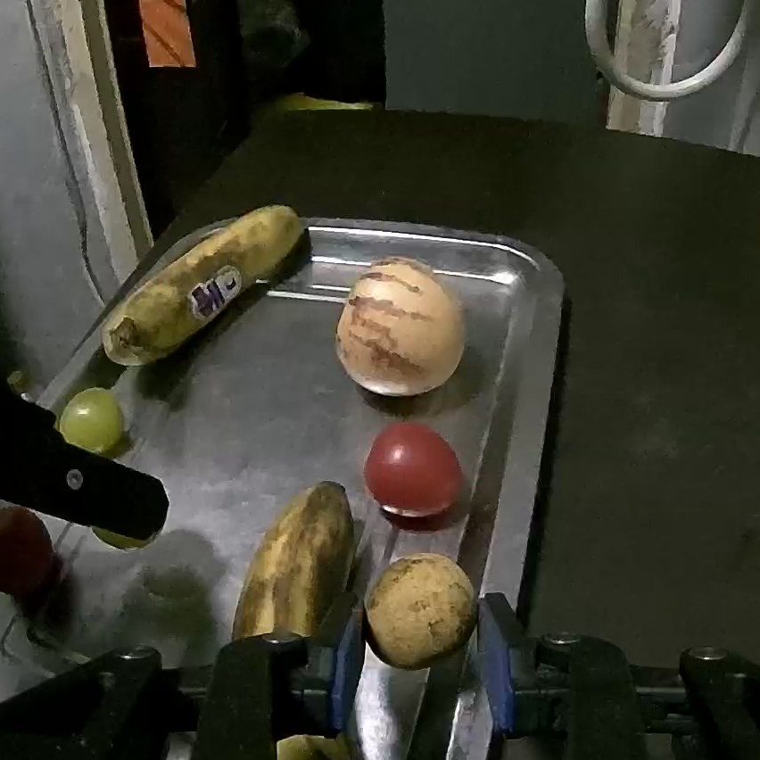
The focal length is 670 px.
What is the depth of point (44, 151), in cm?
79.3
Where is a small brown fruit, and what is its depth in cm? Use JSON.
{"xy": [422, 611], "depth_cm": 13.8}
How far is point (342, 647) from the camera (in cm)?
11.0
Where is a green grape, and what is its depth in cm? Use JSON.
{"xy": [92, 417], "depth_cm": 23.8}
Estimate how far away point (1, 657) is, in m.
0.189
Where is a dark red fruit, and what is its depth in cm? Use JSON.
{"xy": [12, 549], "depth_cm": 19.1}
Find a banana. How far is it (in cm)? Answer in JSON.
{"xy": [209, 280], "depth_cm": 29.1}
